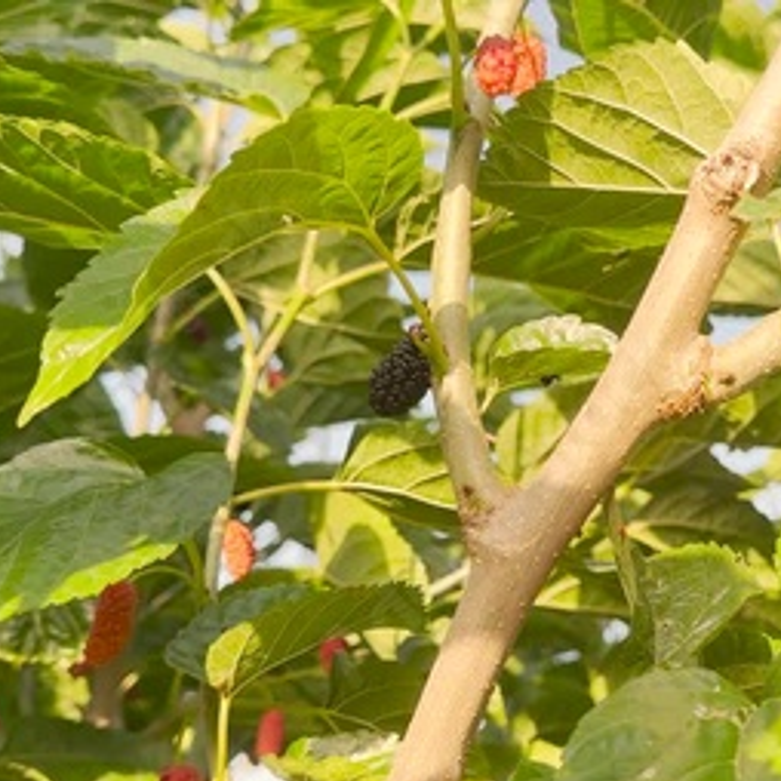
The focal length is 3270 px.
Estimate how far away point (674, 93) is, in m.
0.756
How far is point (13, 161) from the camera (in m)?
0.766
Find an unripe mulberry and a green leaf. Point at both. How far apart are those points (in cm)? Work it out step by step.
Unripe mulberry: pixel (109, 625), depth ≈ 85.6 cm
Green leaf: pixel (19, 545), depth ≈ 71.8 cm
Difference across the image ≈ 2.6 cm
Depth difference = 85.6 − 71.8 = 13.8 cm
Total distance = √(difference across the image² + depth difference²) = √(2.6² + 13.8²) = 14.0 cm
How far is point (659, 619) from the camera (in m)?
0.719
